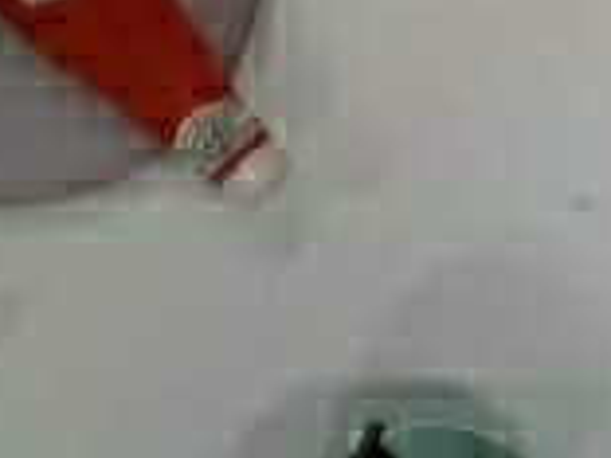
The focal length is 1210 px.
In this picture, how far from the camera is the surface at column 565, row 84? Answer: It's about 547 mm away.
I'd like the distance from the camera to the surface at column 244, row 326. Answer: I'd estimate 547 mm.
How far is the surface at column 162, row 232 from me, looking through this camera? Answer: Close to 553 mm.
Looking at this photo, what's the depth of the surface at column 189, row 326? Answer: Maybe 550 mm.
